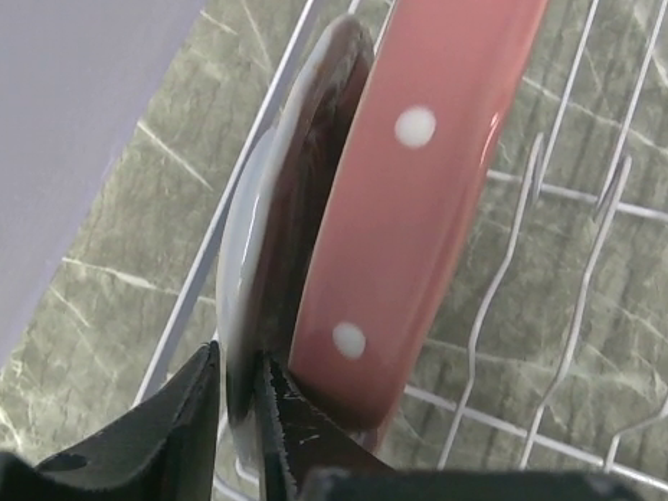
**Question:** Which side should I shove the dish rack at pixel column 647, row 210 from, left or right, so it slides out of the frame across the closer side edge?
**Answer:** Left.

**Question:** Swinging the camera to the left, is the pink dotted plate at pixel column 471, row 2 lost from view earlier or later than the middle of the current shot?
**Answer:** Earlier.

